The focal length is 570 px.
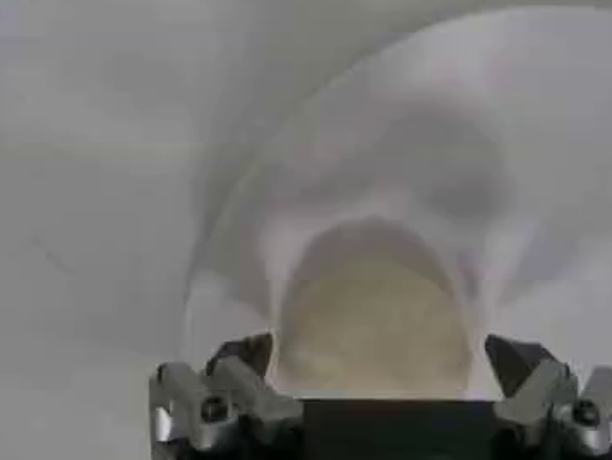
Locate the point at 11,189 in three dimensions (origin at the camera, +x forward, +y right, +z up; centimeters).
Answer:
(26.1, -12.9, 1.8)

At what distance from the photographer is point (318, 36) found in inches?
10.13

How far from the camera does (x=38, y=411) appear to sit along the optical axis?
0.261 metres

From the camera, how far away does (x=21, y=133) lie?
0.856 feet

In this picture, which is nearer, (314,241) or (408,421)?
(408,421)

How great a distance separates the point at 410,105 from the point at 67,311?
17.6cm

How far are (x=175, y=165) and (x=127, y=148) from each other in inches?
0.89

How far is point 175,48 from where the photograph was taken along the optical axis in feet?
0.850

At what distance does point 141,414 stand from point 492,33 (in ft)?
0.749

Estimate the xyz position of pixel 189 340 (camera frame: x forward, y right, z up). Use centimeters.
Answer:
(24.0, -4.8, -4.6)

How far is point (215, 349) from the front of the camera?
24.2 cm

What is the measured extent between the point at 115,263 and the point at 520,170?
0.185m

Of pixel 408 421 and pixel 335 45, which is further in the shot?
pixel 335 45

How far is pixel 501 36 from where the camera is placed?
241 mm

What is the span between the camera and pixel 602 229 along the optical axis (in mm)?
246

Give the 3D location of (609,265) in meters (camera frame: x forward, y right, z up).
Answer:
(0.247, 0.138, -0.016)

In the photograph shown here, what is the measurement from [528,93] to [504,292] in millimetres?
90

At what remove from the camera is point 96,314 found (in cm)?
26.0

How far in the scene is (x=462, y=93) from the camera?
24.4 cm

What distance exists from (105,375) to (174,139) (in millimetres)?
108

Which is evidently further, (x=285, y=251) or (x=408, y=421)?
(x=285, y=251)
